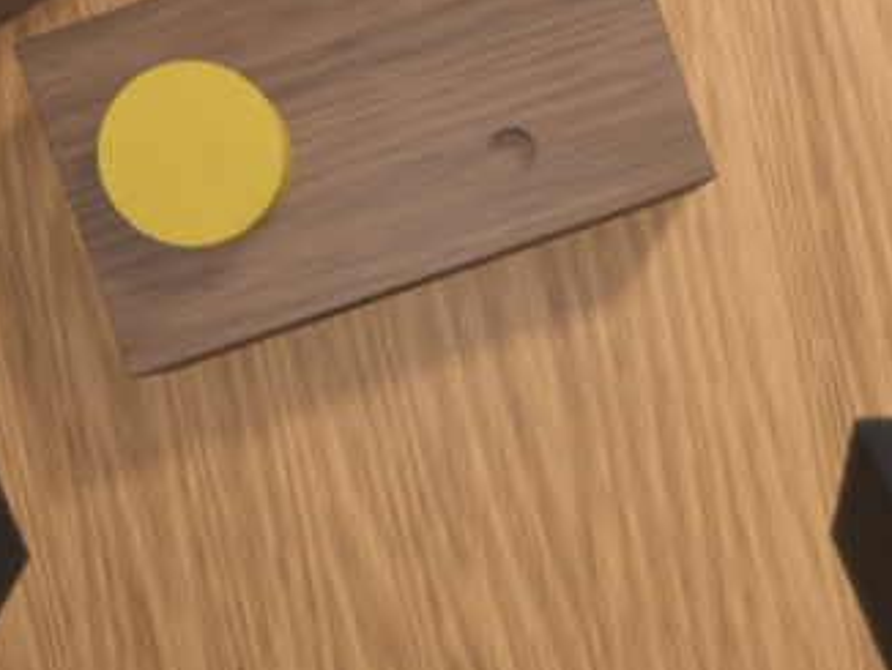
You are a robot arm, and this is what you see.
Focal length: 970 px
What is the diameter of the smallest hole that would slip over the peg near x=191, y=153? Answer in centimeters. 3.6 cm
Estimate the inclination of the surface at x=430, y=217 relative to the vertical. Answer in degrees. 90°
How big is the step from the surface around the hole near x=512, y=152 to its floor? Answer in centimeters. 0.3 cm
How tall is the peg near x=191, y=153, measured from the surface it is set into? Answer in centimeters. 0.8 cm
